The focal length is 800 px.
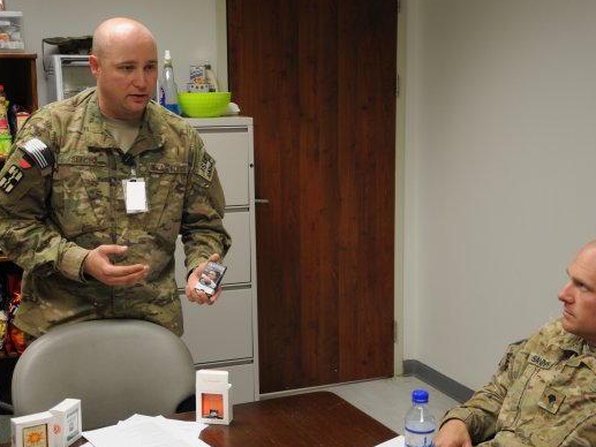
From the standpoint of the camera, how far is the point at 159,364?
224cm

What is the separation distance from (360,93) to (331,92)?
0.58 feet

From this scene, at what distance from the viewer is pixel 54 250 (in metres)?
2.35

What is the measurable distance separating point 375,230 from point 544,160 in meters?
1.25

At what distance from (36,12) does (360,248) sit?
84.3 inches

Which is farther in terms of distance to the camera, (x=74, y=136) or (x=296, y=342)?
(x=296, y=342)

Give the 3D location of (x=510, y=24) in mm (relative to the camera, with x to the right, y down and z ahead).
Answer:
(1016, -952, 3832)

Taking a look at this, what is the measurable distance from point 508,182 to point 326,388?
1.63m

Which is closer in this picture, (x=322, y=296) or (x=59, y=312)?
(x=59, y=312)

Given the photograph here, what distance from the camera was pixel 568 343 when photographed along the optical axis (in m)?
2.09

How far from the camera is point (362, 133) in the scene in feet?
14.9

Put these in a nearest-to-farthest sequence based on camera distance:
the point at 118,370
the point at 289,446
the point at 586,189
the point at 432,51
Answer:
the point at 289,446 → the point at 118,370 → the point at 586,189 → the point at 432,51

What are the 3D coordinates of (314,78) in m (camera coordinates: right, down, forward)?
(0.09, -0.79, 4.39)

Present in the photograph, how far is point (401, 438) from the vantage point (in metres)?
1.88

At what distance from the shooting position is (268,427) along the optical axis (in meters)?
1.96

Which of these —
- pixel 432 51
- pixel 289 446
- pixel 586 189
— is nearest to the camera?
pixel 289 446

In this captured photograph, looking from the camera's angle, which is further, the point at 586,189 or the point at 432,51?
the point at 432,51

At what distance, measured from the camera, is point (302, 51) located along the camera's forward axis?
4.34 metres

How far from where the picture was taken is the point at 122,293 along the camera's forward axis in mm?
2501

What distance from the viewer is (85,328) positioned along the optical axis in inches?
87.7

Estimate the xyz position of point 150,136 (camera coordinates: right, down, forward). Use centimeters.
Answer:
(-46, -27, 252)

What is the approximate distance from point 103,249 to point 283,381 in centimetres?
251

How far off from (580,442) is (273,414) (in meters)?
0.76
